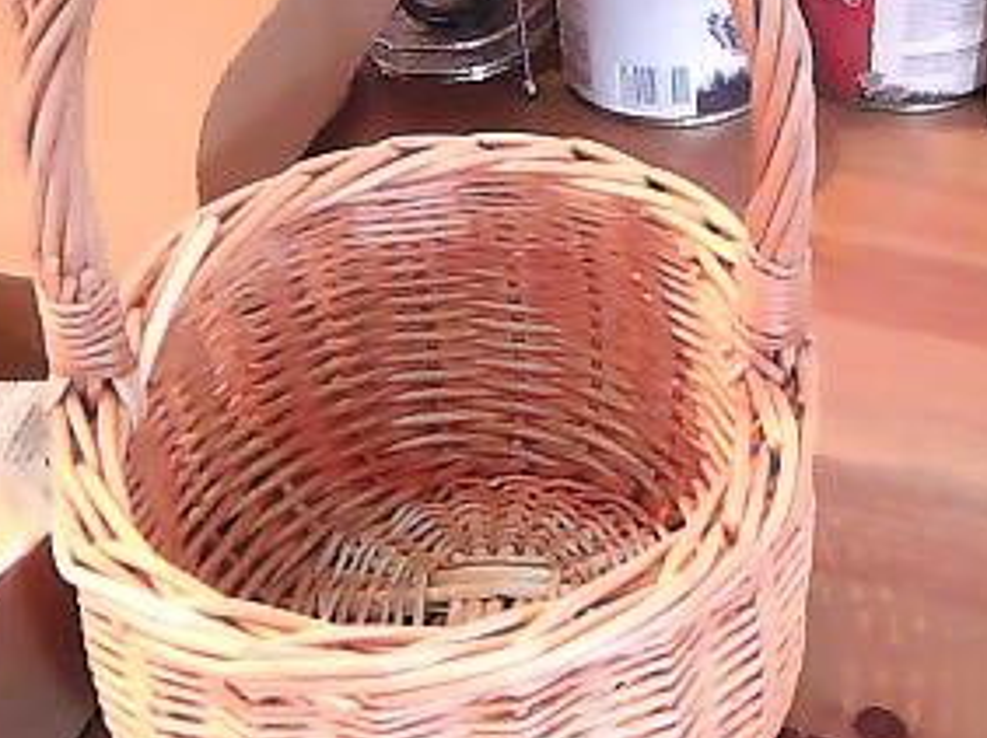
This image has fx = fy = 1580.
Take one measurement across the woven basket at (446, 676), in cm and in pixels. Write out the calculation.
Actual size ~ 17.5 cm
Edges: (51, 359), (805, 307)
Size in pixels = sqrt((805 - 51)**2 + (359 - 307)**2) = 756 px
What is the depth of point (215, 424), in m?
0.44
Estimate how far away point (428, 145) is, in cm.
44.8
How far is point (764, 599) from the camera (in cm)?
35.4
